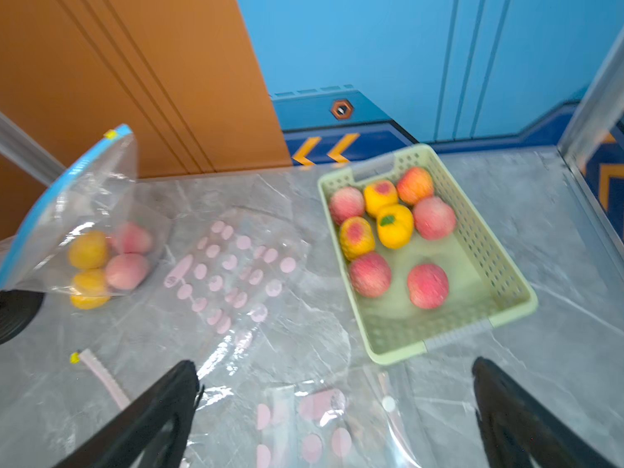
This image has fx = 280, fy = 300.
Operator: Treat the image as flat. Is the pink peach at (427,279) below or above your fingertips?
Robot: The pink peach at (427,279) appears above the fingertips in the image.
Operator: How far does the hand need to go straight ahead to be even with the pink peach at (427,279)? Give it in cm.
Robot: Close to 25 cm.
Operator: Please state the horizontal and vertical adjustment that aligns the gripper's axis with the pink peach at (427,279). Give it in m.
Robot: Shift 0.13 m to the right and 0.16 m down.
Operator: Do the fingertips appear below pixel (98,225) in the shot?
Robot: Yes.
